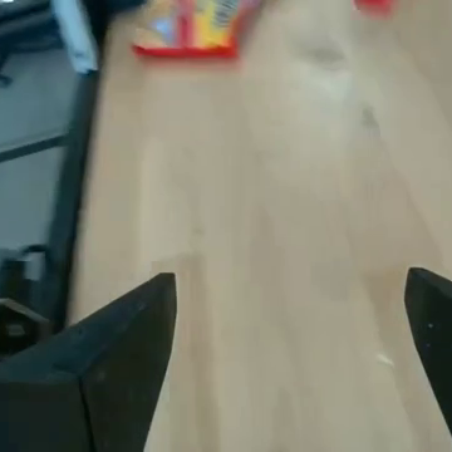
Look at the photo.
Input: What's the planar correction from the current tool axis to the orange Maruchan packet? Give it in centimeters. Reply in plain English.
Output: Shift 6.7 cm to the left and 9.5 cm up.
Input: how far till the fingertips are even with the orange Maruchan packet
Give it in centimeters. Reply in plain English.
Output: Estimated 33.2 cm.
